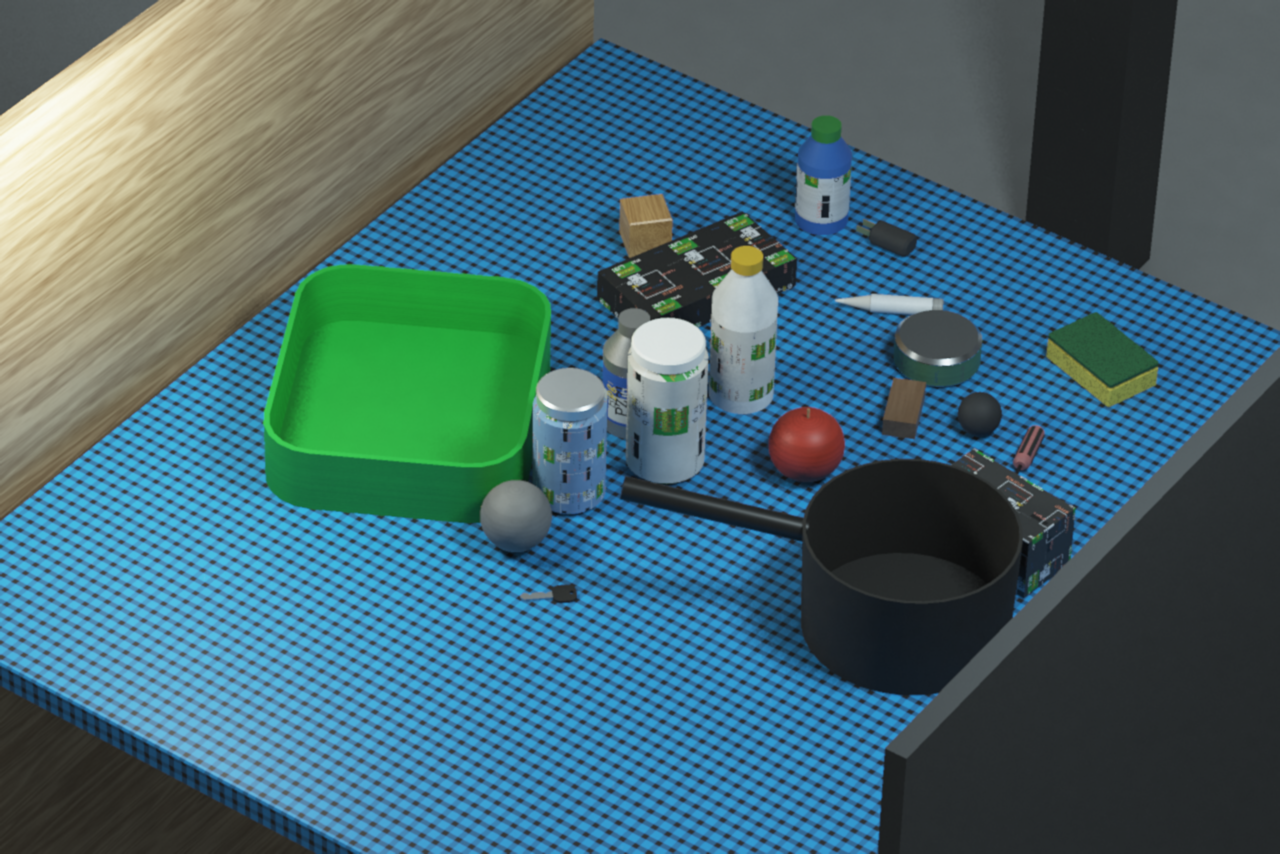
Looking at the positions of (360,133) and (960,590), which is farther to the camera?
(360,133)

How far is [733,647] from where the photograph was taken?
15.453 ft

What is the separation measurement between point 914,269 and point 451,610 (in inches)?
27.00

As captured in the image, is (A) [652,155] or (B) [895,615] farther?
(A) [652,155]

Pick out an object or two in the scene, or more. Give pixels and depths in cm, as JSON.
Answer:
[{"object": "box", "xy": [691, 271], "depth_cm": 507.5}, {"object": "ball", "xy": [979, 414], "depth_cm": 491.9}]

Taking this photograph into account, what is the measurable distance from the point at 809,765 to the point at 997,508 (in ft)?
1.03

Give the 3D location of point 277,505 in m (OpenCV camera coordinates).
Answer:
(-0.341, 0.074, 4.848)

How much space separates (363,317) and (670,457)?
0.39 meters

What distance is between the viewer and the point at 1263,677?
461.9cm

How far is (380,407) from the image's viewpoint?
4.96 m

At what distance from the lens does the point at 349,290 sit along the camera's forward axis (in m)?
5.03

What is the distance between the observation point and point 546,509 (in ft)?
15.67

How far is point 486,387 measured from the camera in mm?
4983

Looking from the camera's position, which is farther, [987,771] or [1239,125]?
[1239,125]

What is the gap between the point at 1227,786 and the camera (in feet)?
15.27

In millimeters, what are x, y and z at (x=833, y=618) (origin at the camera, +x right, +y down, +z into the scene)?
(175, 173, 4644)

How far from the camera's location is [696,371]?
15.765 feet

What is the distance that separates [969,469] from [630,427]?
1.063 feet
